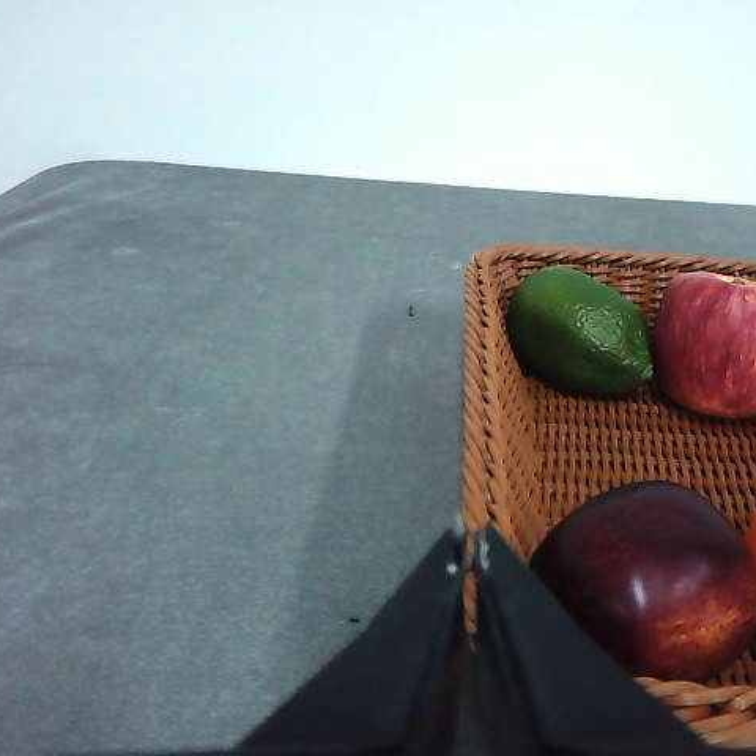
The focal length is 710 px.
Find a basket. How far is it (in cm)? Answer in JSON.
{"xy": [544, 426], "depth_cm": 35.0}
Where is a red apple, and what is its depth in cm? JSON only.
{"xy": [728, 342], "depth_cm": 33.0}
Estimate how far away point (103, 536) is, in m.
0.282
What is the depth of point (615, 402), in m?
0.373
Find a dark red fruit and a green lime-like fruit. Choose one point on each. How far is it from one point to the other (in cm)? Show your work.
Dark red fruit: at (654, 575), depth ≈ 19.9 cm
Green lime-like fruit: at (580, 329), depth ≈ 34.9 cm
Difference across the image ≈ 7.8 cm
Depth difference = 34.9 − 19.9 = 15.0 cm
Straight-line distance = √(difference across the image² + depth difference²) = √(7.8² + 15.0²) = 16.9 cm
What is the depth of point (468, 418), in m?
0.261
